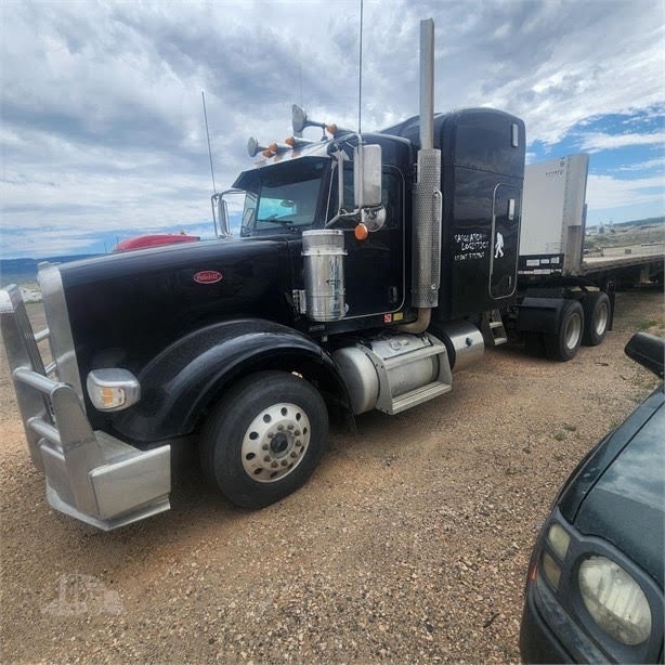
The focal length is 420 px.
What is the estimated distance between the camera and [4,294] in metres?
2.62

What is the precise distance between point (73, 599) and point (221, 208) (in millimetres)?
3603

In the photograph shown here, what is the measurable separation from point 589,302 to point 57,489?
7.44 m

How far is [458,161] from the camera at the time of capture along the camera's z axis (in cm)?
399

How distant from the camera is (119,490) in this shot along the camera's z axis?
7.26ft

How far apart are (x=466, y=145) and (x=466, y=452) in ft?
9.37

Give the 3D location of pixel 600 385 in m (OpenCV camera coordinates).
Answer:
(3.24, 0.63, 5.04)

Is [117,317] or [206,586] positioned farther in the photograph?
[117,317]

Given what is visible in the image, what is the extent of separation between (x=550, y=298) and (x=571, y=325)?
52 cm

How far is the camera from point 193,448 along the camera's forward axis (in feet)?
11.1

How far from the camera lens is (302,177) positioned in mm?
3572

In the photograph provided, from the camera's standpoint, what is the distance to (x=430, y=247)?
386cm

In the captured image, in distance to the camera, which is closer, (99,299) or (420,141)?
(99,299)

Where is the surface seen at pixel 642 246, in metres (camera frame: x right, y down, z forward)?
(10.08, -2.80, 13.57)

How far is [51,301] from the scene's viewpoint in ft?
8.08

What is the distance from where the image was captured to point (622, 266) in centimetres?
813

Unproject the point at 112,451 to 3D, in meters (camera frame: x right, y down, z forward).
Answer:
(-1.24, 0.67, 2.36)

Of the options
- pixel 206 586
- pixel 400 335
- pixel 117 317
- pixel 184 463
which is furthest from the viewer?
pixel 400 335

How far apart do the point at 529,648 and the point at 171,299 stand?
257cm

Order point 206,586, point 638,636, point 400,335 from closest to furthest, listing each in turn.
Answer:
point 638,636 < point 206,586 < point 400,335

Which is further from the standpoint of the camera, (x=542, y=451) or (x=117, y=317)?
(x=542, y=451)

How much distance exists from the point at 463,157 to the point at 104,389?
364cm

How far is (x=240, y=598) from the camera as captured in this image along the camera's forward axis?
7.06 ft
